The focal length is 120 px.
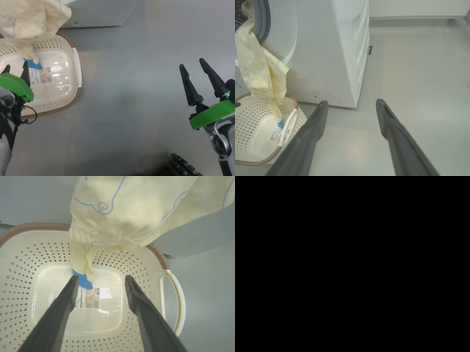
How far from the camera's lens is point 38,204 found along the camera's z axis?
0.602ft

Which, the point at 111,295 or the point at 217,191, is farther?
the point at 111,295

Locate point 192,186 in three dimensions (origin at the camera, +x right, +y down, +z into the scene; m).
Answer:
(0.079, -0.081, 0.129)

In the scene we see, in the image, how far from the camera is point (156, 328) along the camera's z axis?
0.06 meters

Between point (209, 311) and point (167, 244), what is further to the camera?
point (209, 311)

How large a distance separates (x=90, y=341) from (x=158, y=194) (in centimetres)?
29.9

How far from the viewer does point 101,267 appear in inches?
12.38

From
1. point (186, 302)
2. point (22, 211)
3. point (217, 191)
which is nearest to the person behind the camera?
point (217, 191)

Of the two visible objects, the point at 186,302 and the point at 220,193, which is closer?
the point at 220,193

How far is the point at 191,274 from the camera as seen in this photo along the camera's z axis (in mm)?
450

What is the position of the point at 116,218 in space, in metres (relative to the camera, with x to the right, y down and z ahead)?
(0.000, -0.046, 0.121)

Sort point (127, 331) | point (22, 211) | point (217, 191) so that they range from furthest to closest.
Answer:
point (127, 331)
point (22, 211)
point (217, 191)

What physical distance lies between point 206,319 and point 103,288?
37.4cm

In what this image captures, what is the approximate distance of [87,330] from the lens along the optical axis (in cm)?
28.3

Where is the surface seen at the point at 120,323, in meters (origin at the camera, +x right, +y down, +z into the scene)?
(0.008, 0.152, 0.309)

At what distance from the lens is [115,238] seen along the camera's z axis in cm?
14.9

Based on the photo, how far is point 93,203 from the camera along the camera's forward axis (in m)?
0.11

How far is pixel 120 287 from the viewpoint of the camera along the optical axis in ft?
1.11

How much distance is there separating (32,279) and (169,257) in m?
0.42

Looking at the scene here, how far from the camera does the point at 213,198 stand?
5.45 inches

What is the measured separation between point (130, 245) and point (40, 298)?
0.25 metres

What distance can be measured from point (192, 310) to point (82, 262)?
39.4 centimetres

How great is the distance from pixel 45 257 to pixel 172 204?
0.853 feet
